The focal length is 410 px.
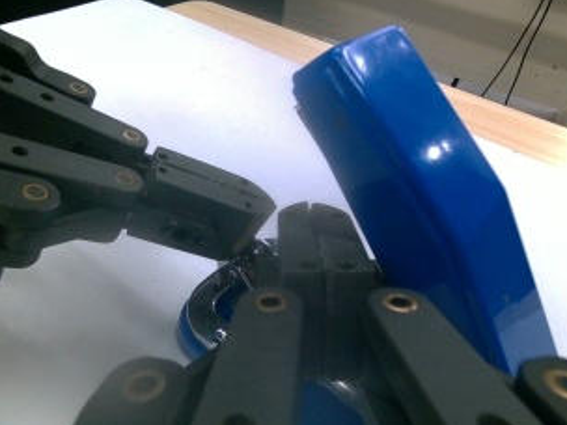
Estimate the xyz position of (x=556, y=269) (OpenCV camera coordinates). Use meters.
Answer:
(0.119, 0.025, 0.178)

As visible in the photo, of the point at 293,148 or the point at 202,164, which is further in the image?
the point at 293,148

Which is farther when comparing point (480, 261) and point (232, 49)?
point (232, 49)

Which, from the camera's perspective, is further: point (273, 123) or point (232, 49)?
point (232, 49)

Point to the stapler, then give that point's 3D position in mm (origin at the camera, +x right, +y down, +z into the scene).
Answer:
(420, 176), at (23, -6, 69)

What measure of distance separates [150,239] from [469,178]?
8.5 centimetres

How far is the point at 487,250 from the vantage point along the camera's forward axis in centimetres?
7.3

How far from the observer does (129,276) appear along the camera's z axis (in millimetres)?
162

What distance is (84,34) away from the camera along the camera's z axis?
33.2 cm

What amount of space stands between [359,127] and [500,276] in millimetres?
37

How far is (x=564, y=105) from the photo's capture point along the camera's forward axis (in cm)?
116.2

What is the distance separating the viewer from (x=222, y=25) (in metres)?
0.414

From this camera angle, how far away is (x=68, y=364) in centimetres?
13.5

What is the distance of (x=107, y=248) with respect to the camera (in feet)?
0.562

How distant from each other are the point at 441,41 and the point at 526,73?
257 millimetres

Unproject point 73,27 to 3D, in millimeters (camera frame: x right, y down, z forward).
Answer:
(-182, -161, 343)

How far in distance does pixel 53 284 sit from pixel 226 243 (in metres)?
0.082

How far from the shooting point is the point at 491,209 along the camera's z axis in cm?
7.5
